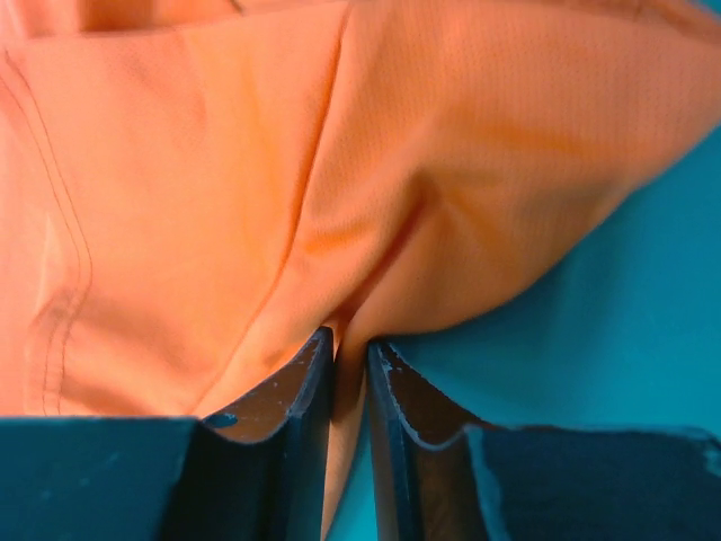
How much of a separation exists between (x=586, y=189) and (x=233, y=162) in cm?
11.1

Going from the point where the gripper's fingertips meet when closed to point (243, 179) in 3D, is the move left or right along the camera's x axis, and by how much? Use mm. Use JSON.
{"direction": "left", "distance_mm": 37}

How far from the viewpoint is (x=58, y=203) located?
184mm

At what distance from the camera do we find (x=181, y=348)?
6.82 inches

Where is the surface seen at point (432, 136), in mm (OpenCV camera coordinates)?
(19, -36, 117)

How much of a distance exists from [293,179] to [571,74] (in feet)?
0.270

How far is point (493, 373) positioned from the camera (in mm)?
134

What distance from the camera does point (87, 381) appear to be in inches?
7.11

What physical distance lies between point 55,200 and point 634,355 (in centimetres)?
21.9

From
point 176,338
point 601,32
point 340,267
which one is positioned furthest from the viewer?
point 176,338

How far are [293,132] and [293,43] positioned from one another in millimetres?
26

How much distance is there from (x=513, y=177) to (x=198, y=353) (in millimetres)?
130

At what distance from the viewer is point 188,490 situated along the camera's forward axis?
31mm

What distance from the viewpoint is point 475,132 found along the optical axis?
114 millimetres

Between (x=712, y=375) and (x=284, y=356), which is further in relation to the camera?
(x=284, y=356)

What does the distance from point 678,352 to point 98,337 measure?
201 mm

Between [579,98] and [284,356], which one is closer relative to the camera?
[579,98]

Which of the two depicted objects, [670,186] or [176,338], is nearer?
[670,186]

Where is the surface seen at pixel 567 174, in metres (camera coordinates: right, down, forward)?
(0.051, -0.025, 0.109)

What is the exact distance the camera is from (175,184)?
164 mm

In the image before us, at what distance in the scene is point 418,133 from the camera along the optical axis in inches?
4.70

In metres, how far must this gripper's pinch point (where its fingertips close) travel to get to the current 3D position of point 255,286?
0.038

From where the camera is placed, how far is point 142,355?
0.575ft

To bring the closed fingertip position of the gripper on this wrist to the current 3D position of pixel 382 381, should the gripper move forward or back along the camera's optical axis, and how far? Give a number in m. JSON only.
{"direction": "back", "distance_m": 0.052}

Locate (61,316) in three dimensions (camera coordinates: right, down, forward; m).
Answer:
(-0.127, 0.018, 0.185)

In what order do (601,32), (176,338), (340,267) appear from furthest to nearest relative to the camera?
1. (176,338)
2. (340,267)
3. (601,32)

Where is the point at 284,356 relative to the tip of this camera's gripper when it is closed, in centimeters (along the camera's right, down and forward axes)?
(-2.2, 0.8, 0.1)
